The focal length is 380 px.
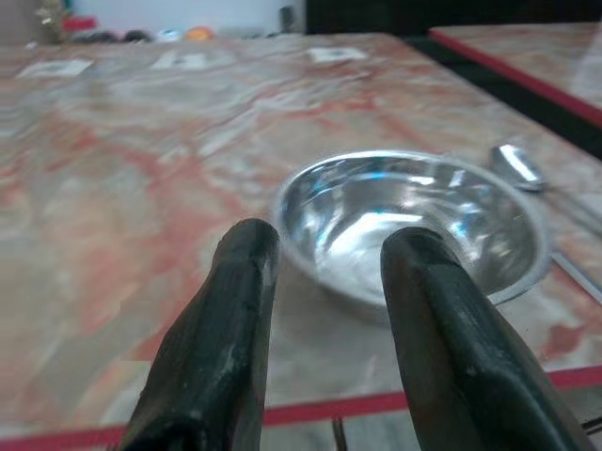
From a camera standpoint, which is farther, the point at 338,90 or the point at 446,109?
the point at 338,90

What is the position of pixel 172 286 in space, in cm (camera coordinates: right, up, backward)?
(-8.0, -3.9, -23.3)

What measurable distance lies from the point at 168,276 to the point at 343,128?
27.1 centimetres

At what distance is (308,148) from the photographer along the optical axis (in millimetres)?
385

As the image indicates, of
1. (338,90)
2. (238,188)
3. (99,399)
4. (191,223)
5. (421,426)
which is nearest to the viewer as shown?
(421,426)

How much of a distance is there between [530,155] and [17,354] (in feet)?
1.433

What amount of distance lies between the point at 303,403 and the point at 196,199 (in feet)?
0.635

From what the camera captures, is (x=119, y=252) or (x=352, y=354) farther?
(x=119, y=252)

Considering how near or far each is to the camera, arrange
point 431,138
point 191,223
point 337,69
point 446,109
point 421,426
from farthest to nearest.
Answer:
point 337,69
point 446,109
point 431,138
point 191,223
point 421,426

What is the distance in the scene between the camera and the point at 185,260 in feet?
0.826

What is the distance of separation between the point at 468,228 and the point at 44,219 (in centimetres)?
31.1

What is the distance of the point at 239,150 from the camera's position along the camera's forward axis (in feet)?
1.263

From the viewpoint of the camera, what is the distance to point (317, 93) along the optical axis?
52.8 centimetres

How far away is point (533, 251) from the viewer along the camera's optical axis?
0.182 m

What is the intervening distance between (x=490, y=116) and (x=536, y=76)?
0.167 m

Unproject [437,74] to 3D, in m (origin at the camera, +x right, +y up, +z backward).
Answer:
(0.218, 0.238, -0.602)

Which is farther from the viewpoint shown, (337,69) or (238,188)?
(337,69)

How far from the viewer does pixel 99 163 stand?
14.54 inches

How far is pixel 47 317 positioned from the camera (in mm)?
215

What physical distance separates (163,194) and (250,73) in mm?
374

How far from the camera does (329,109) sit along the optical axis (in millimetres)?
477

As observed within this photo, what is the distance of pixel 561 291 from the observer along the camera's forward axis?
0.737 feet

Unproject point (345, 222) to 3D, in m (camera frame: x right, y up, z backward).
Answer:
(0.030, 0.001, -0.258)
